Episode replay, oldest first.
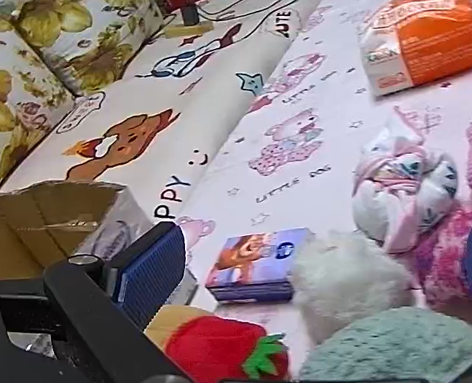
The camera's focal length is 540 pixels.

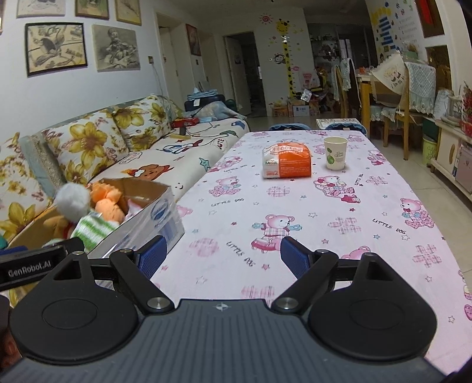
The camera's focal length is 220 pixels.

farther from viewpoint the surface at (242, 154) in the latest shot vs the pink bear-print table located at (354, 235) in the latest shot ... The surface at (242, 154) in the latest shot.
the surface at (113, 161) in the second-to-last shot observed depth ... 100.2 centimetres.
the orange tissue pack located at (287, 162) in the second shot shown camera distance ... 48.4 centimetres.
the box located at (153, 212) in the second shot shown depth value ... 29.7 centimetres.
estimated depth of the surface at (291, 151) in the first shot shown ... 49.3 centimetres.
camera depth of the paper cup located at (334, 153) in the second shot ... 47.9 centimetres.
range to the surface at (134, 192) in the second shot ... 39.2 centimetres.
